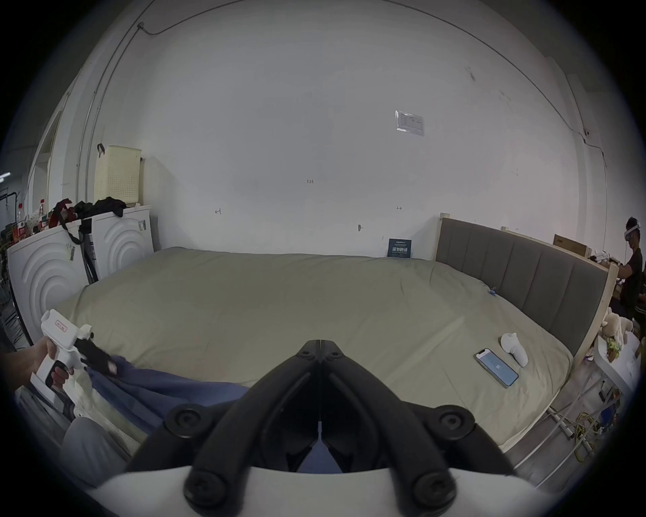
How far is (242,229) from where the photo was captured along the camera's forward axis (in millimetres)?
1208

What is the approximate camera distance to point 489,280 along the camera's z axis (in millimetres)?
681

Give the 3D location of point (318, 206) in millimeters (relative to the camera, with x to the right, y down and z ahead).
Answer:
(-33, -333, 1185)

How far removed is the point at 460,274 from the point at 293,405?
3.599ft

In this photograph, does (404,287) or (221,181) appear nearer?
(404,287)

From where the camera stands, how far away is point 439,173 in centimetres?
113.1

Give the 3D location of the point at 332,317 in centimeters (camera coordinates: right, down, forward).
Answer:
(2.6, 17.3, 54.8)

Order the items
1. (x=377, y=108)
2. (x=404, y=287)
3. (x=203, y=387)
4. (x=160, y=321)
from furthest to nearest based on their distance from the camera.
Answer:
1. (x=377, y=108)
2. (x=404, y=287)
3. (x=160, y=321)
4. (x=203, y=387)

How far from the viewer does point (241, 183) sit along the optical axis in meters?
1.12

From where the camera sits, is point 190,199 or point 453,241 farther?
point 190,199

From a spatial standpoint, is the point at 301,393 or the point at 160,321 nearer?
the point at 301,393

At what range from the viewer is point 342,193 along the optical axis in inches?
45.97

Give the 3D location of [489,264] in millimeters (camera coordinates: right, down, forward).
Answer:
(797, 26, 692)

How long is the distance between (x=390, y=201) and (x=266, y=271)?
0.90 m

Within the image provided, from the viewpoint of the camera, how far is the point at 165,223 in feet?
3.83

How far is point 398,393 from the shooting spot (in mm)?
297

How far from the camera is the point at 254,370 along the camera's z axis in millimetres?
338

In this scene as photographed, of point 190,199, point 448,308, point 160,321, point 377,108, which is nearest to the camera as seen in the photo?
point 160,321

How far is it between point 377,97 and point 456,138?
68.4 cm

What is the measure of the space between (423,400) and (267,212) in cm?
121.6

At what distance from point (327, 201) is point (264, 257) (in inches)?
20.43

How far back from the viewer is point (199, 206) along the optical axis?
3.770ft

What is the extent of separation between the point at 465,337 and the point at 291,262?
33.91 inches
